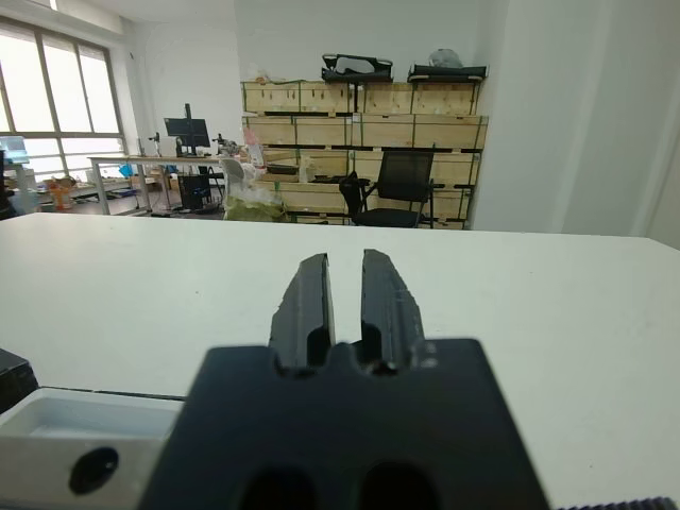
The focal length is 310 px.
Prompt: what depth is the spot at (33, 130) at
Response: 324.5 cm

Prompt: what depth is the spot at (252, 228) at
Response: 64.9 cm

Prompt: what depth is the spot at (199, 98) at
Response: 362.6 cm

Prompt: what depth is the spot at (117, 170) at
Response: 362.2 cm

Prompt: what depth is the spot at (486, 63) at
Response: 242.7 cm

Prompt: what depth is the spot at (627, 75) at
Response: 205.8 cm

